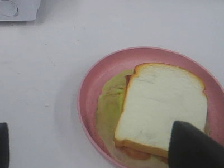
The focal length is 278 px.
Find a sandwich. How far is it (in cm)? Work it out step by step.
Position in the image: (162, 105)
Edge pixels: (125, 98), (205, 122)
Size in the image = √((205 - 125)² + (122 - 98)²) = 84 px
Real size ≈ 10.1 cm
Distance = focal length × real size / size in the image = 278 × 10.1 / 84 = 33.4 cm
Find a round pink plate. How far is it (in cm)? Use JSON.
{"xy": [90, 86], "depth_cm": 41.8}
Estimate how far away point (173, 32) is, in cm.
51.7
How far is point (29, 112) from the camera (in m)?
0.409
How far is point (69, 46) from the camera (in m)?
0.494
